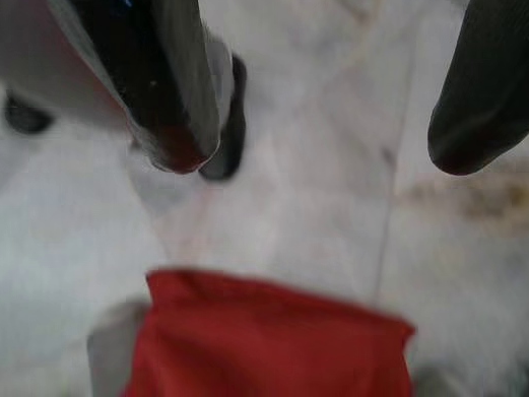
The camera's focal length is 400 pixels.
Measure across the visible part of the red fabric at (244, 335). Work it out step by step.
Real size ~ 36.7 cm
Endpoints: (138, 335), (409, 335)
Size in pixels = 409 - 138 = 271 px
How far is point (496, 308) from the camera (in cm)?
61.5
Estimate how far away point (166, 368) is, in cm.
42.1
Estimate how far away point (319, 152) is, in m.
0.624
